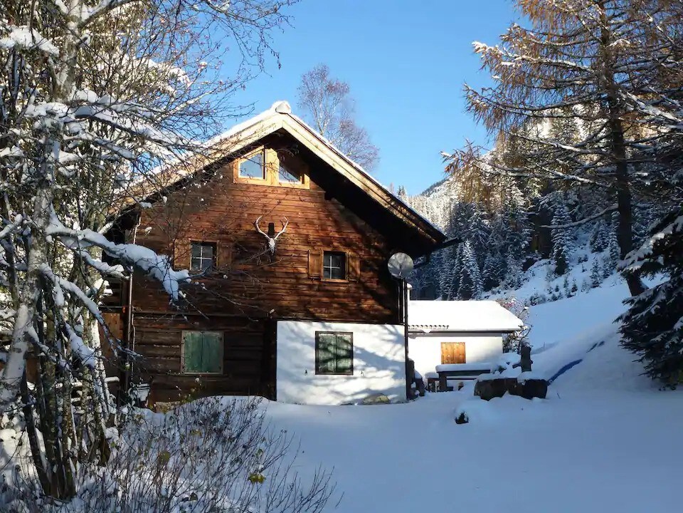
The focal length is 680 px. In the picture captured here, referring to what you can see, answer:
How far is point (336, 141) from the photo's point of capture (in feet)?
90.7

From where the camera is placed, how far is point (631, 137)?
15.9 meters

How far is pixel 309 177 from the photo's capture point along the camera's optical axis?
17766 mm

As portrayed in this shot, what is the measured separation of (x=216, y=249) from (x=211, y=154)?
31.1 ft

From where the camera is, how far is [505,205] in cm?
1667

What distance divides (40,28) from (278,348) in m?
11.1

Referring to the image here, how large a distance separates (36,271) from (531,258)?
63.1 m

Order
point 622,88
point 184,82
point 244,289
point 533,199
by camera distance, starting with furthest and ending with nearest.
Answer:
point 533,199 → point 244,289 → point 622,88 → point 184,82

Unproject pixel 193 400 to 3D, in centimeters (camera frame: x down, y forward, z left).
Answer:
(252, 1180, 258)

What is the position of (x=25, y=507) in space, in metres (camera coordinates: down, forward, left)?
(2.30, 6.21, 2.90)

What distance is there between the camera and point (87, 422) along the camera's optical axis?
8016mm

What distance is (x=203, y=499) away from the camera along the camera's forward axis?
602cm

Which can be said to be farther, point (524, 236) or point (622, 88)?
point (524, 236)

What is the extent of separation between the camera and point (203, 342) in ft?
54.7

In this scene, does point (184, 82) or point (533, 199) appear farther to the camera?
point (533, 199)

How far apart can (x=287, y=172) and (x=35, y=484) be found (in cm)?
1160

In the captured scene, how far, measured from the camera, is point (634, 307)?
1495 centimetres

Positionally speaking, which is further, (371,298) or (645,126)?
(371,298)

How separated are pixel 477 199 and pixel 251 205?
5.58m

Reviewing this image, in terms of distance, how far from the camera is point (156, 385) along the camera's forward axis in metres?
16.2

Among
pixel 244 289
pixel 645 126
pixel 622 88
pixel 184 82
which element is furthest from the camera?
pixel 244 289

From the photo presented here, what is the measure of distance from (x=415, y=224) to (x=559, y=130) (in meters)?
4.30

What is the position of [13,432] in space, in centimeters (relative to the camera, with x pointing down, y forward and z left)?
(242, 928, 451)
